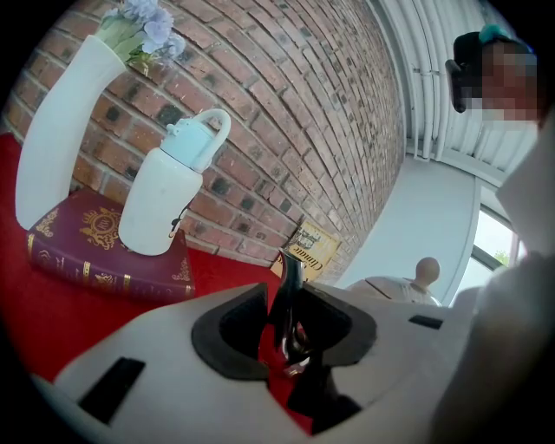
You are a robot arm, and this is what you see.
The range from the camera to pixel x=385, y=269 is 109 cm.
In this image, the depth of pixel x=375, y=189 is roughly 86 cm.
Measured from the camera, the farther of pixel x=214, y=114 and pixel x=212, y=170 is pixel x=212, y=170.
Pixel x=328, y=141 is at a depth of 40 cm.
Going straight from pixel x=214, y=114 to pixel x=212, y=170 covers 13 cm.
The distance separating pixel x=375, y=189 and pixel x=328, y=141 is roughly 73 cm.
